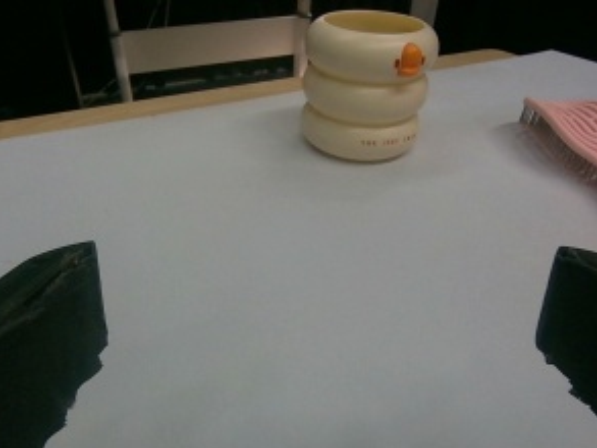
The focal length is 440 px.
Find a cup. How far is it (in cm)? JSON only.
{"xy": [369, 45], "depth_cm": 31.1}
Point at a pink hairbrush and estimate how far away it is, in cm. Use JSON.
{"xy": [595, 135], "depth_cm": 35.2}
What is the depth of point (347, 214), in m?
0.308
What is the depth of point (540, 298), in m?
0.249
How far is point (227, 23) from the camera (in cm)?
165.3
